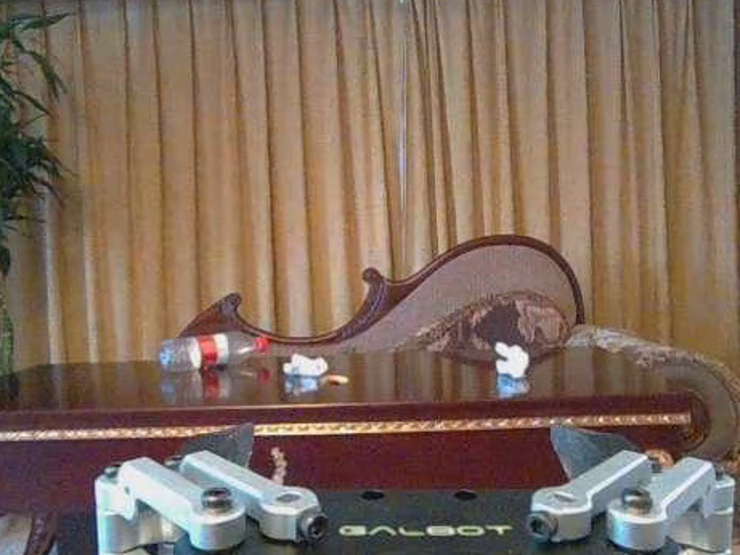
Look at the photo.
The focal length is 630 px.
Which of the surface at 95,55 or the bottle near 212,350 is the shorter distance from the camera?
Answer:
The bottle near 212,350.
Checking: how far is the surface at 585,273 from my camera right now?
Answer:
Around 2976 mm.
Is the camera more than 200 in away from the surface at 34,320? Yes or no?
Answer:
No.
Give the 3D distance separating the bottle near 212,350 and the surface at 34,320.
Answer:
Around 2341 mm.
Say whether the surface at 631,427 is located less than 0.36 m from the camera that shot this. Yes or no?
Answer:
No.
